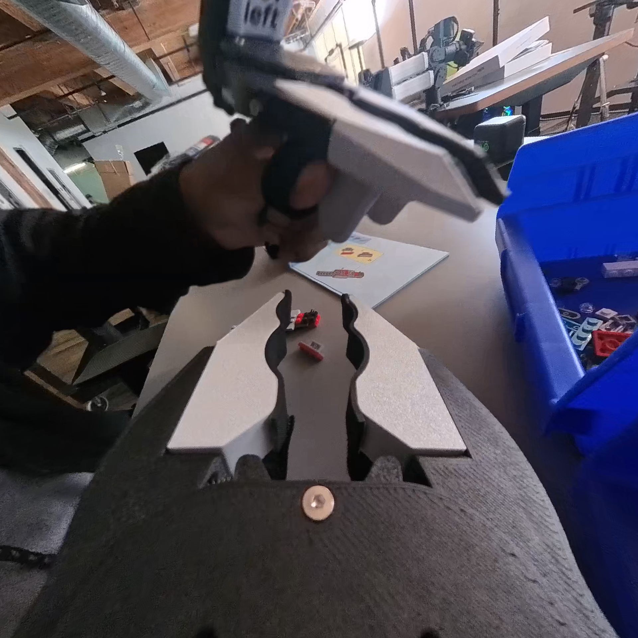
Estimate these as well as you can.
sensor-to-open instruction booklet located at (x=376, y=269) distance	33.9 cm
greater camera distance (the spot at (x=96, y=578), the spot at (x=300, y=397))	the spot at (x=300, y=397)
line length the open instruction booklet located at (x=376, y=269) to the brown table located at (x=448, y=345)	15.3 cm
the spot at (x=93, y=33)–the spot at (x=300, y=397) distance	474.1 cm
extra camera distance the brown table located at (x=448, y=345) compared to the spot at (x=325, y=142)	10.7 cm
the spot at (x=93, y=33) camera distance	286.2 cm
